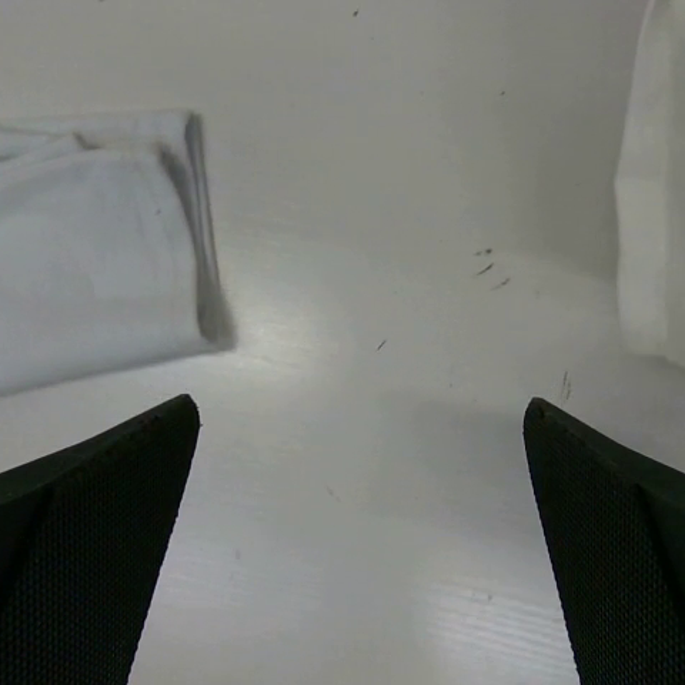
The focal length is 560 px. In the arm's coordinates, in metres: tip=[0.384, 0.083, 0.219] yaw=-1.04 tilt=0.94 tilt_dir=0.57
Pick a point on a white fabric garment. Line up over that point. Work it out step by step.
White fabric garment: pixel (64, 257)
Going straight down, the gripper lands at: (391, 391)
Offset right in the image ≈ -0.215 m
Offset up in the image ≈ 0.087 m
Image right, in the arm's axes = (cos(yaw), sin(yaw)) = (cos(-1.04), sin(-1.04)) = (0.506, -0.862)
Image up, in the arm's axes = (-sin(yaw), cos(yaw)) = (0.862, 0.506)
Move = offset right * image right + offset up * image up = -0.215 * (0.506, -0.862) + 0.087 * (0.862, 0.506) = (-0.034, 0.229) m
Goal = tip + move = (0.384, 0.083) + (-0.034, 0.229) = (0.350, 0.312) m
Length of the move = sqrt((-0.034)^2 + 0.229^2) = 0.232 m
Lined up to begin with (within 0.02 m)? 0.232 >= 0.02, so no
